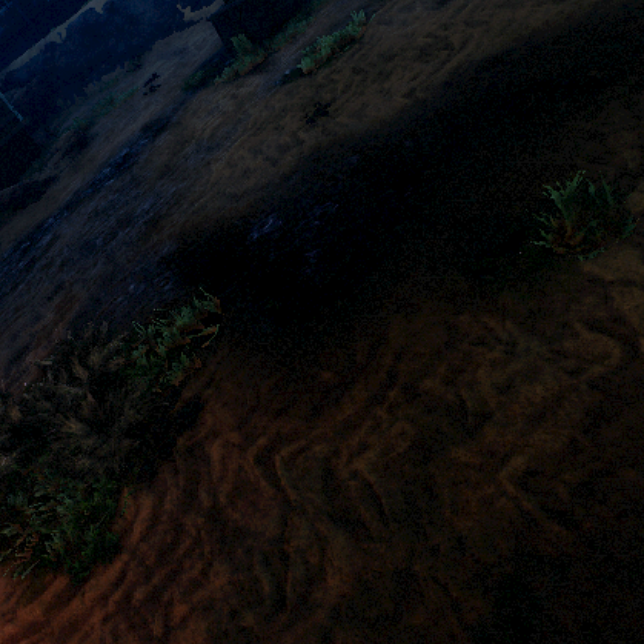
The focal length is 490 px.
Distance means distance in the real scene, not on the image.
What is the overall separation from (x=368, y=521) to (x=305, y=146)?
4.43 metres

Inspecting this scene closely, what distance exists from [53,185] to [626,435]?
41.5 feet

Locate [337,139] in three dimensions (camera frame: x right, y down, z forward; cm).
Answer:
(13, -193, 543)

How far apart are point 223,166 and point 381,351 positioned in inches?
171

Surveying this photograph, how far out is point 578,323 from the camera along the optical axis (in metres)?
2.59

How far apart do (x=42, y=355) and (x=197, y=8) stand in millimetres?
16780

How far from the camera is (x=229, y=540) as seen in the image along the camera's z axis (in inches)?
102

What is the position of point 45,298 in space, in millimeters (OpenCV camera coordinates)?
(-3848, -310, 6468)

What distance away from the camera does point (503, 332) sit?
2.73 m

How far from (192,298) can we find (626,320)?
3236 millimetres

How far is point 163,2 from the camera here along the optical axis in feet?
59.5

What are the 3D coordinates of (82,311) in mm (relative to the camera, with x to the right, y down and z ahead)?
(-2790, -115, 5444)

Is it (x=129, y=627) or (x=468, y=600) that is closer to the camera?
(x=468, y=600)

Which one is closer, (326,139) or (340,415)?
(340,415)

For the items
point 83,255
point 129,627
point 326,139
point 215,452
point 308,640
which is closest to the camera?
point 308,640

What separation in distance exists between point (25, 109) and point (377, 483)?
75.8 ft

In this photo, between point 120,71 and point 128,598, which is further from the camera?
point 120,71

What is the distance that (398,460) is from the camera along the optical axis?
2.48 m

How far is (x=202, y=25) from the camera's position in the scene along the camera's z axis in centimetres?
1702

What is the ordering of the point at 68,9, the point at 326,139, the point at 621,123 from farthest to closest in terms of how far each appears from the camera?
the point at 68,9 > the point at 326,139 > the point at 621,123

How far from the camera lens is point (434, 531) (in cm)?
215

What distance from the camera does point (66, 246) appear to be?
7578 mm

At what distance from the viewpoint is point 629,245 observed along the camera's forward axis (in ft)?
9.22
